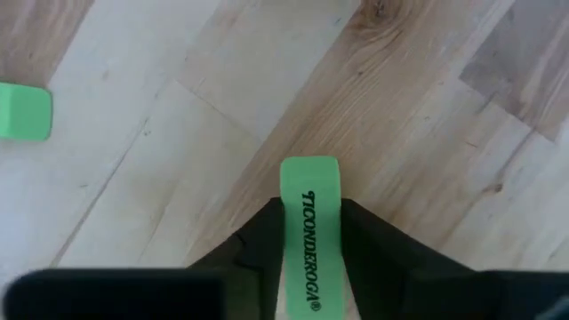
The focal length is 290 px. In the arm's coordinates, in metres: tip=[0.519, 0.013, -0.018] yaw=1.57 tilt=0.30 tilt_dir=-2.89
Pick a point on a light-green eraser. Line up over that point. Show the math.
Light-green eraser: at (309, 192)
Going straight down, the gripper lands at: (312, 209)
Offset right in the image ≈ -0.001 m
Offset up in the image ≈ 0.009 m
Image right, in the arm's axes = (cos(yaw), sin(yaw)) = (cos(1.57), sin(1.57)) = (0.001, 1.000)
Image up, in the arm's axes = (-sin(yaw), cos(yaw)) = (-1.000, 0.001)
Move = offset right * image right + offset up * image up = -0.001 * (0.001, 1.000) + 0.009 * (-1.000, 0.001) = (-0.009, -0.001) m
Goal = tip + move = (0.519, 0.013) + (-0.009, -0.001) = (0.510, 0.012) m
Distance to move = sqrt((-0.009)^2 + (-0.001)^2) = 0.009 m
Lined up already (within 0.02 m)? 0.009 < 0.02, so yes
